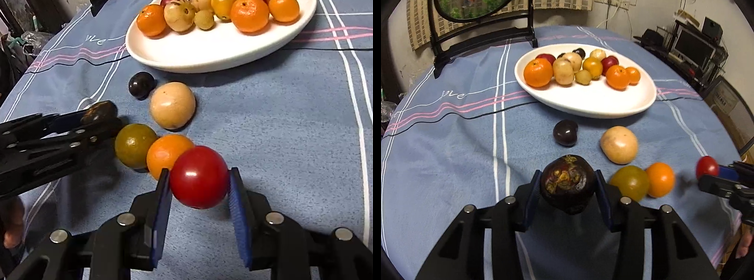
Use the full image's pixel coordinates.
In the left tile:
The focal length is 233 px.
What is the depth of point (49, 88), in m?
0.372
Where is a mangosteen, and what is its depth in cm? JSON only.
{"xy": [98, 111], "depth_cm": 21.6}
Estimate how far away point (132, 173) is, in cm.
19.9
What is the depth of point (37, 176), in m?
0.123
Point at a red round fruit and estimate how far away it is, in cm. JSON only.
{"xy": [199, 176], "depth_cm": 10.5}
